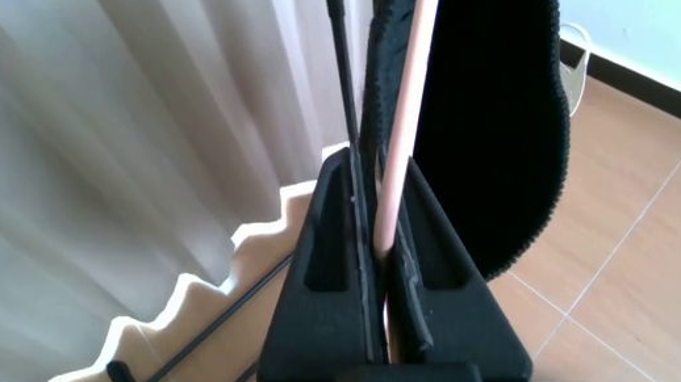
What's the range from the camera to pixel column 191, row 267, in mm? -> About 1205 millimetres.
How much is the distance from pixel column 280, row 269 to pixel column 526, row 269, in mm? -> About 694 millimetres.
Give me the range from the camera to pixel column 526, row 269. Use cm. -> About 118.7 centimetres.
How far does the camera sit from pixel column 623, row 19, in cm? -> About 139.1 centimetres.
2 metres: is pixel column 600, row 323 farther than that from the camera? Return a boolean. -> False
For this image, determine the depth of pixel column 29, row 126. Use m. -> About 0.691 metres.
